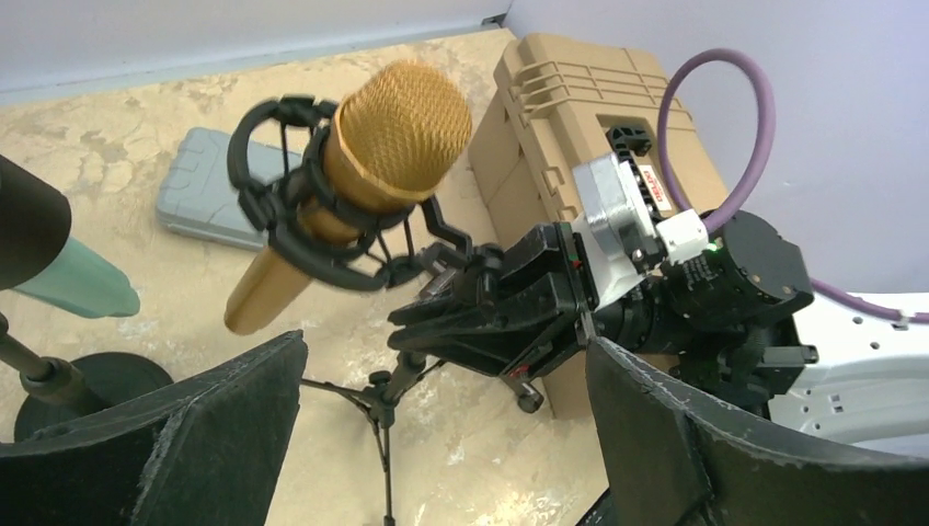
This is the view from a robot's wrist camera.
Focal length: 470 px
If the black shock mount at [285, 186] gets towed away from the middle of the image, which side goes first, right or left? Left
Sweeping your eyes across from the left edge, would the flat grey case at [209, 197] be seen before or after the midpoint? Before
